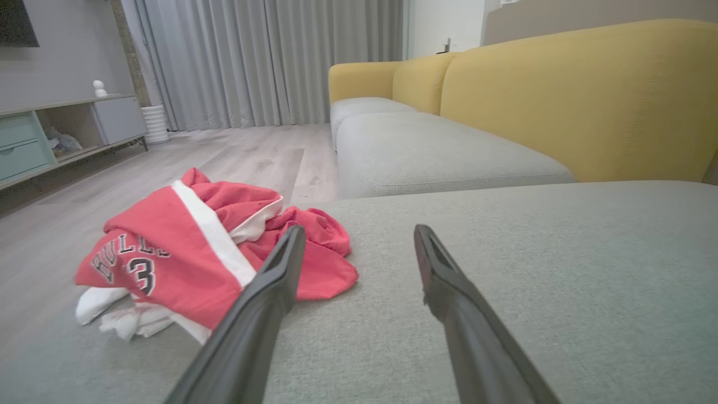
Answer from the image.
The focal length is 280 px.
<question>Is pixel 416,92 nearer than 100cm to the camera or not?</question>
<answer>No</answer>
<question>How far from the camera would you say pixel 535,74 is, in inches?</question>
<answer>33.1</answer>
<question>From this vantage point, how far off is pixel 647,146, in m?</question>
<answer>0.587</answer>
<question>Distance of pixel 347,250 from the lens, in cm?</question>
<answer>28.6</answer>
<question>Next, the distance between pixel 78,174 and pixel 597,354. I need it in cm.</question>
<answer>283.4</answer>
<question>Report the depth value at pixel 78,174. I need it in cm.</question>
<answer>190.0</answer>
